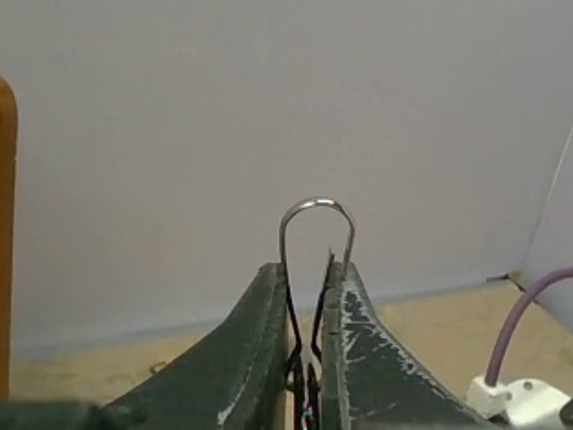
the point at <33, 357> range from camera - 68.0 centimeters
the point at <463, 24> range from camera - 74.1 centimeters
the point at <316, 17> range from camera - 66.8 centimeters
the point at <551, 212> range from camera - 93.3 centimeters
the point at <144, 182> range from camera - 68.2 centimeters
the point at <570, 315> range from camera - 91.3 centimeters
